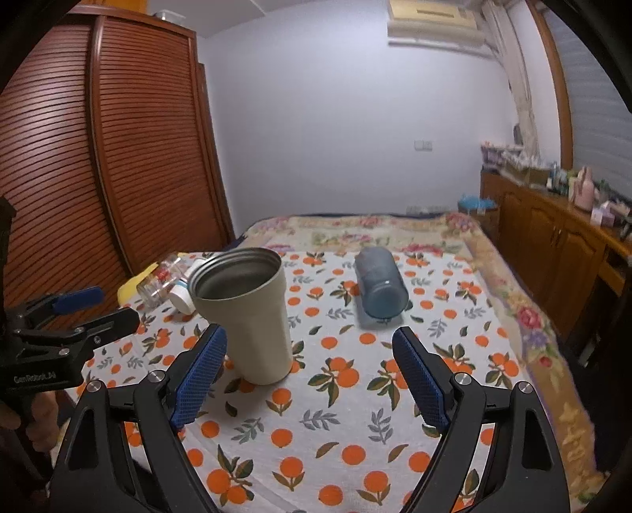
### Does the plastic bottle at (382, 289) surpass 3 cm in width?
Yes.

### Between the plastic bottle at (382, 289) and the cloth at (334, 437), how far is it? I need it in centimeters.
18.2 cm.

